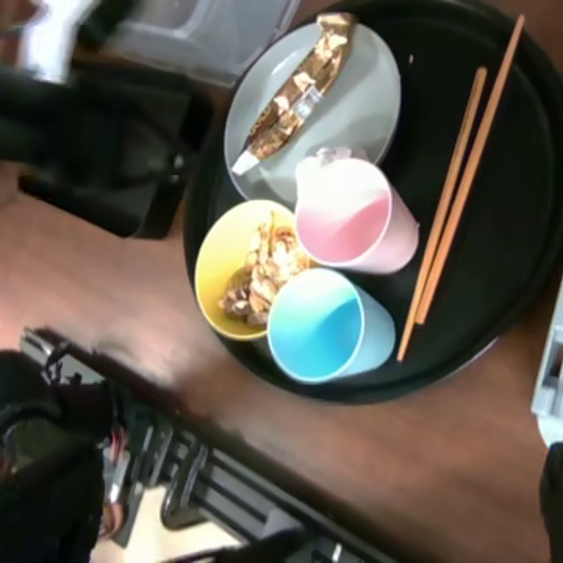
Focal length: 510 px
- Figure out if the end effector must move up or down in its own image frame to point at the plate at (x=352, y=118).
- up
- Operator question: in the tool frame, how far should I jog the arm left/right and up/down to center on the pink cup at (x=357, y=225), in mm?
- right 26 millimetres; down 48 millimetres
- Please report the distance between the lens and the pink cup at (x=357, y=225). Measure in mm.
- approx. 375 millimetres
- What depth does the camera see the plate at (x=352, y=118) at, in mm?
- approx. 461 millimetres
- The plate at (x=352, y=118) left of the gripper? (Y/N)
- N
